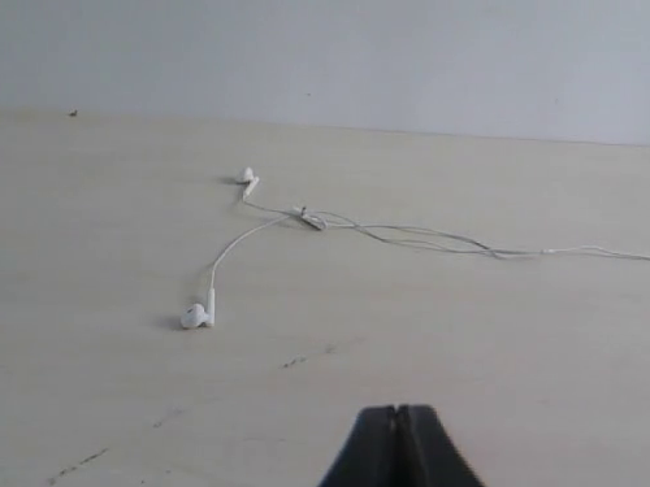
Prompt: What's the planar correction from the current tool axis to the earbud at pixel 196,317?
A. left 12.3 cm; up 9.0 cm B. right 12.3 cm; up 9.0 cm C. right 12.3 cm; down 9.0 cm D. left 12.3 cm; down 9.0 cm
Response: D. left 12.3 cm; down 9.0 cm

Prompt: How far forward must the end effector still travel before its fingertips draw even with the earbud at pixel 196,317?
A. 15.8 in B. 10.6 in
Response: B. 10.6 in

